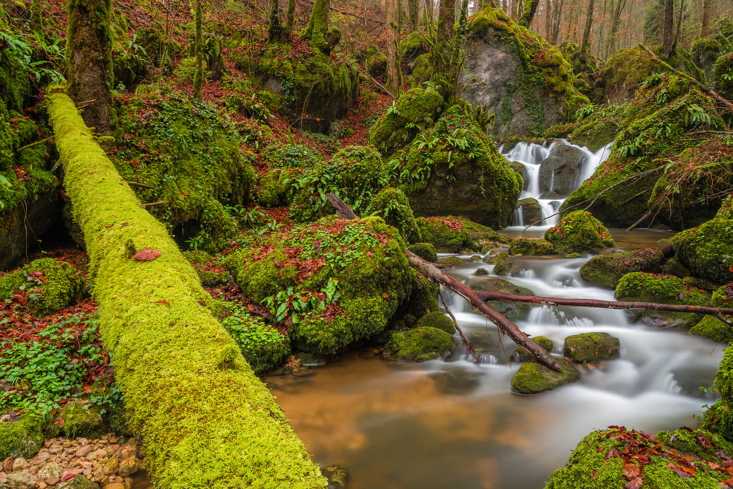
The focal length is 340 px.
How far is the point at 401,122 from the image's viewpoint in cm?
1409

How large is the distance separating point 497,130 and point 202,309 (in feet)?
76.9

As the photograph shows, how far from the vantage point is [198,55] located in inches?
417

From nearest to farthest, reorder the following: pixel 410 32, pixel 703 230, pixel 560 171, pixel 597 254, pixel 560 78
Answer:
pixel 703 230 → pixel 597 254 → pixel 560 171 → pixel 560 78 → pixel 410 32

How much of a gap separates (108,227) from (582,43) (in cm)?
3381

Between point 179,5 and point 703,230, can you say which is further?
point 179,5

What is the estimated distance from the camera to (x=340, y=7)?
26.2m

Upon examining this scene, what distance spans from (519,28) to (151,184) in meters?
25.7

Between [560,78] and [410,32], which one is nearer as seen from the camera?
[560,78]

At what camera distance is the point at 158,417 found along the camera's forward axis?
6.14 ft

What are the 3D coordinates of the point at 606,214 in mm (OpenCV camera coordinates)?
(9128, -1130, 13117)

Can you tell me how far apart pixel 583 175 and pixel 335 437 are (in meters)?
16.6

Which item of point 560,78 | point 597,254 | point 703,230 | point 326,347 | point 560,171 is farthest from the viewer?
point 560,78

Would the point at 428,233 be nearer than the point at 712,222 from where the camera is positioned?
No

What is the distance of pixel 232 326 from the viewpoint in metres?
5.25

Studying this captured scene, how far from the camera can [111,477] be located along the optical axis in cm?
306

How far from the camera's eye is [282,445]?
63.1 inches

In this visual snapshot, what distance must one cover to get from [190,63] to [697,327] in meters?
16.6

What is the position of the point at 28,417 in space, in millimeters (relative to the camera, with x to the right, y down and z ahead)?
(-3069, 1567, 3123)

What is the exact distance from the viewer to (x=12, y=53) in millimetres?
5867

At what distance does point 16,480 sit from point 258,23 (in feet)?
66.3

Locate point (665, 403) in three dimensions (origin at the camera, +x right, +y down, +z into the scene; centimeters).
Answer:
(435, 231, 501)

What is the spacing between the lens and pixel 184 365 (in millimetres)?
2105
